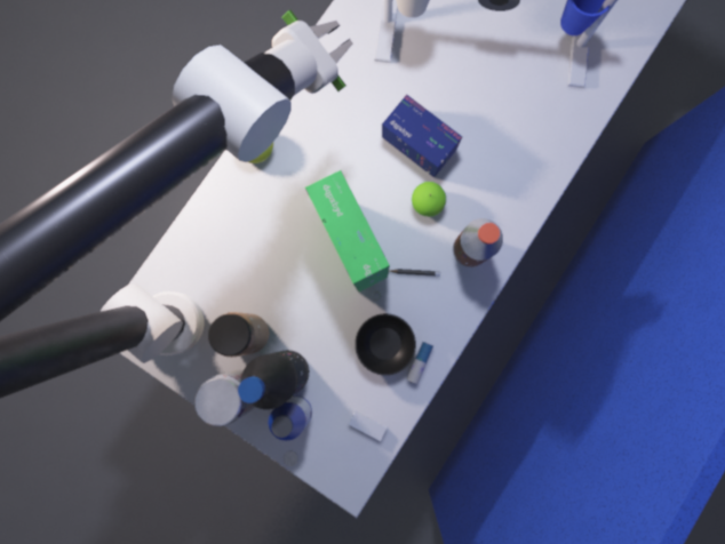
I'd like the distance from the camera to the box near x=349, y=231.
33.9 inches
What's the distance from my viewpoint to the bottle near x=291, y=418?
35.9 inches
When you look at this picture and think about how far things are from the camera, which would you say is nearer, the spot at pixel x=7, y=12 or the jar near x=238, y=334?
the jar near x=238, y=334
how far between the block near x=367, y=425 and the spot at pixel x=437, y=397
27.9 inches
The block near x=367, y=425: more than 70 inches from the lens or not?
no
Based on this photo, what's the distance between the box near x=349, y=231 and the bottle near x=291, y=418?
11.5 inches
